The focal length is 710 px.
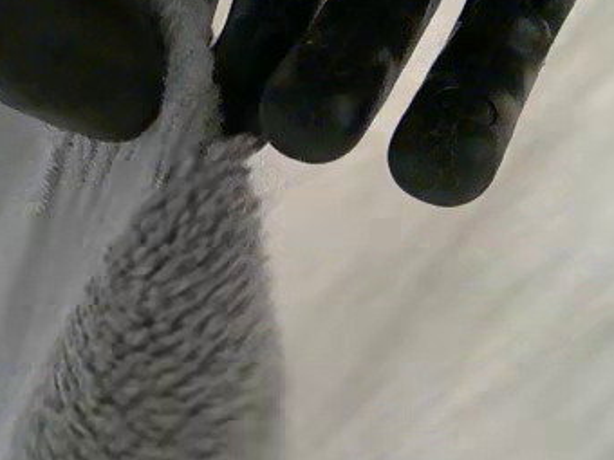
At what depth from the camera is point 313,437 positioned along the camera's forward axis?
58.0 centimetres

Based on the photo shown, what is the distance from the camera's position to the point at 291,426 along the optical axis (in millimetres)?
591

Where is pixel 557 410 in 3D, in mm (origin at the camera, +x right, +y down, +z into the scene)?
(175, 127, 529)

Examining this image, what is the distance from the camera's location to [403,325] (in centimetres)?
58.6

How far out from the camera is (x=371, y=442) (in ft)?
1.849

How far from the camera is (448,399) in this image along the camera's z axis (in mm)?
555

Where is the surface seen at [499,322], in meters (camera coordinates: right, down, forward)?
(0.144, 0.070, 0.562)

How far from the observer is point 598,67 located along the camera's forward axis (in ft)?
1.988

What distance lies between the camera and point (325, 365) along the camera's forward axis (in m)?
0.596

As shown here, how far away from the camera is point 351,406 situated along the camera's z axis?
0.578 metres

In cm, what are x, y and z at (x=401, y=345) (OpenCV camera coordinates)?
(7.4, 9.2, 58.1)

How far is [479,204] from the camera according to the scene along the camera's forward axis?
59.9cm
